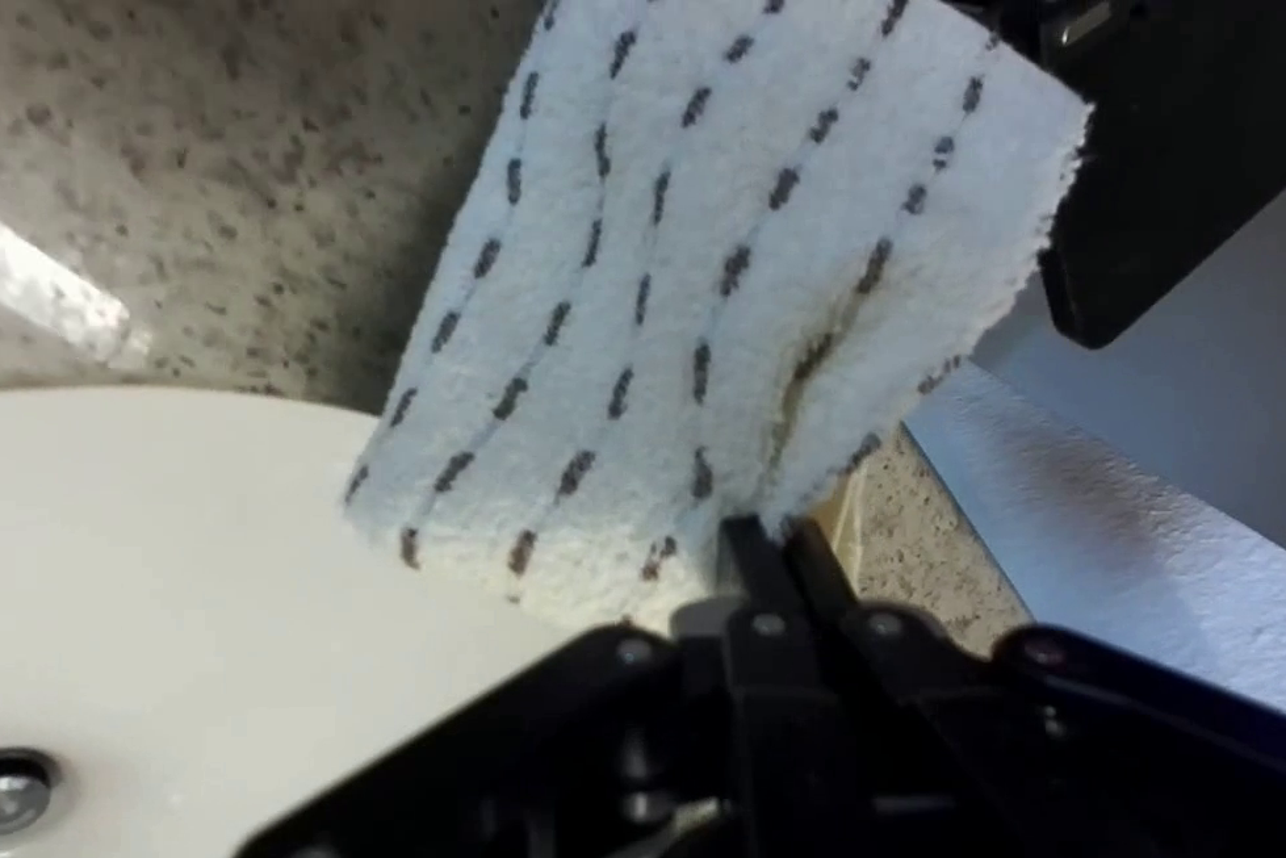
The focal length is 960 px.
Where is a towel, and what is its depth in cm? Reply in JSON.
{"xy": [749, 234], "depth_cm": 16.2}
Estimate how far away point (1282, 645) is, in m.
0.595
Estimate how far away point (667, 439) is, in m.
0.169
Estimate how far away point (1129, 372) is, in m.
0.667
